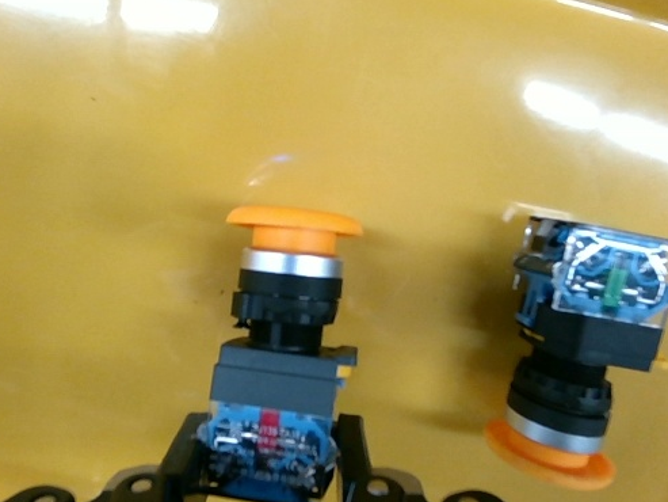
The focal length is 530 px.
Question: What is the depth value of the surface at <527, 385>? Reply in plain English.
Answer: It's 6.3 in away.

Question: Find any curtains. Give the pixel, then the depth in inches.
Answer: The camera can't see the curtains from here.

